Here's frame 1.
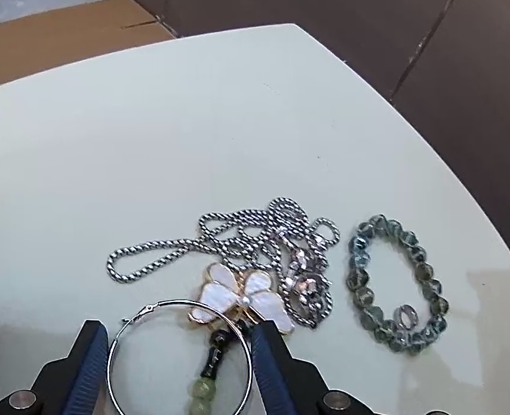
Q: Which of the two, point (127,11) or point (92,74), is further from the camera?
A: point (127,11)
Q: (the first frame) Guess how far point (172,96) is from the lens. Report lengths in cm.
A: roughly 20 centimetres
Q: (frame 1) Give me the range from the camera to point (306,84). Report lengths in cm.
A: roughly 24 centimetres
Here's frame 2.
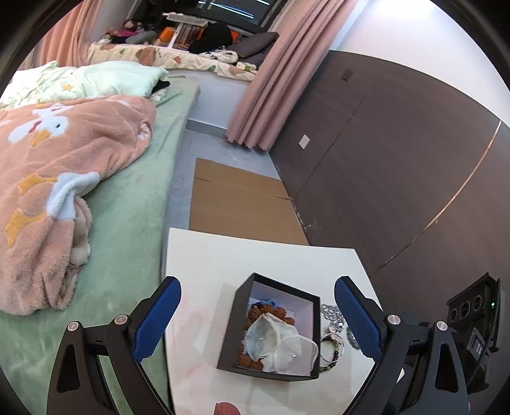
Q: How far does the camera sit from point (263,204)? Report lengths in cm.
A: roughly 121 centimetres
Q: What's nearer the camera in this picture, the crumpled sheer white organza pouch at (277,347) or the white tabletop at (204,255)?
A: the crumpled sheer white organza pouch
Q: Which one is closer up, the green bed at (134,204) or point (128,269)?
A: point (128,269)
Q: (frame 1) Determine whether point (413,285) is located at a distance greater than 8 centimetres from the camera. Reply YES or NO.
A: YES
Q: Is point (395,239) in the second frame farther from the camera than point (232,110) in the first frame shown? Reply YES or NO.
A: YES
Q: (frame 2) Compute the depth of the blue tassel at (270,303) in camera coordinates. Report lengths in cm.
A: roughly 26 centimetres
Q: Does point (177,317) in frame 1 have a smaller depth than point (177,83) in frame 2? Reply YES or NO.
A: YES
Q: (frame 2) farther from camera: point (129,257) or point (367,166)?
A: point (367,166)
